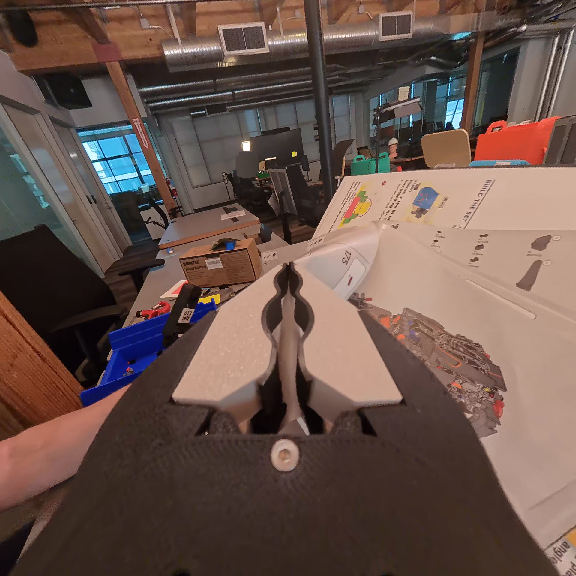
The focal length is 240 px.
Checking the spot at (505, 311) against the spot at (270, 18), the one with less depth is the spot at (505, 311).
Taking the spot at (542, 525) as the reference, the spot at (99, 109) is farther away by 450 centimeters.
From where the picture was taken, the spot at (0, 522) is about 44 centimeters away.
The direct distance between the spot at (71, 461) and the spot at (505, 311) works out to 60 centimeters.
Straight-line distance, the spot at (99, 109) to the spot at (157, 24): 200 centimeters.
